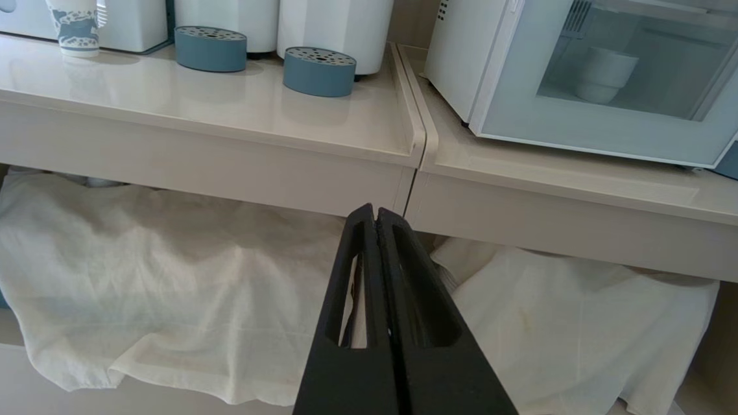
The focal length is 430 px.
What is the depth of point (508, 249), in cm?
72.6
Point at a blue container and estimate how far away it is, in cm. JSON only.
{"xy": [210, 46], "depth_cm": 68.4}
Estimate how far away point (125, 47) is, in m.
0.718
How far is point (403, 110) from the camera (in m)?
0.631
